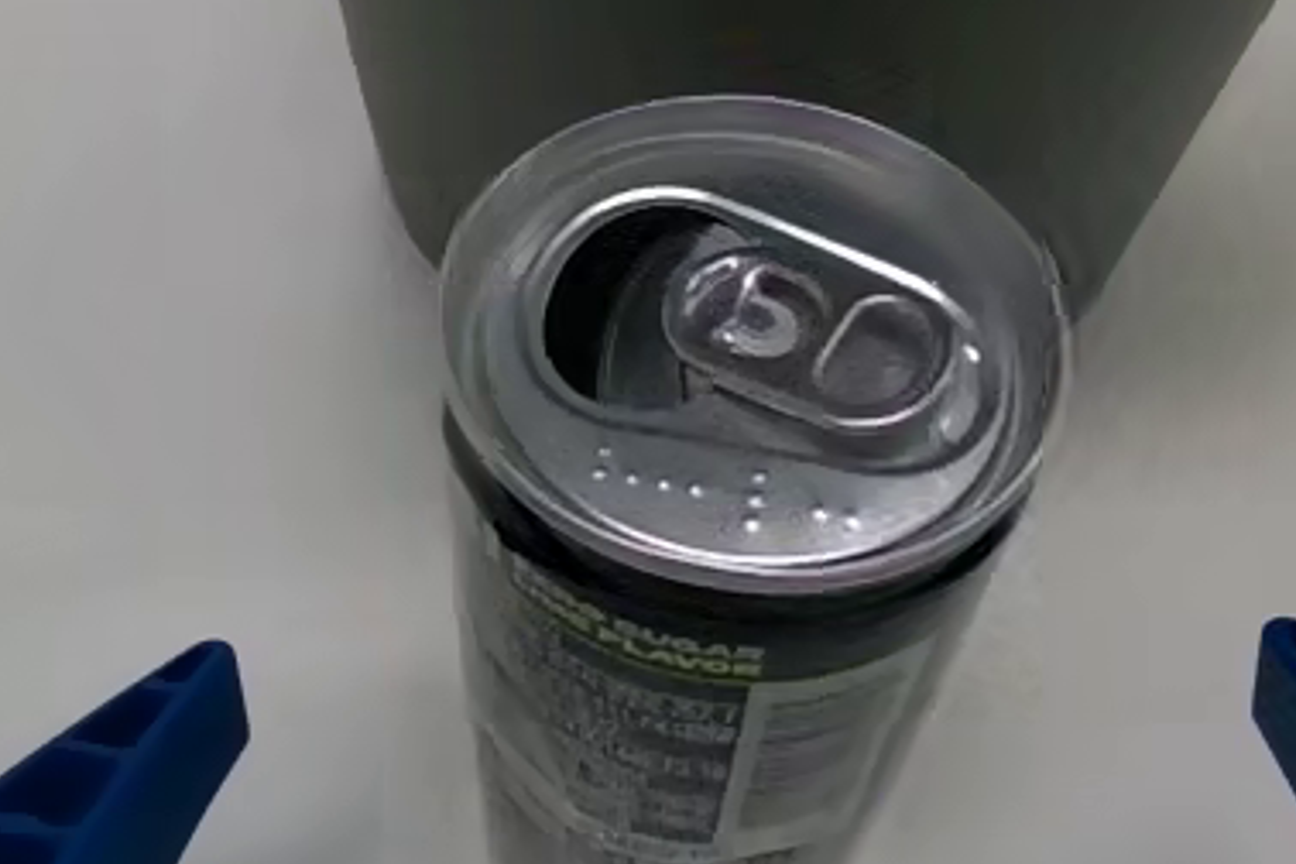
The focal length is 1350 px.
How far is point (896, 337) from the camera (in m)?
0.114
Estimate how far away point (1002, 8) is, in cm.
16.6
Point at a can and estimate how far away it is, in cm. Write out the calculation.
Pixel: (725, 464)
Edge pixels: (445, 408), (951, 646)
Span in the image = sqrt((951 - 445)^2 + (646 - 408)^2) = 559 px
Physical span ≈ 4.7 cm
Distance from the camera = focal length * physical span / span in the image = 1350 * 4.7 / 559 = 11.4 cm
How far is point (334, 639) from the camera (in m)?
0.198
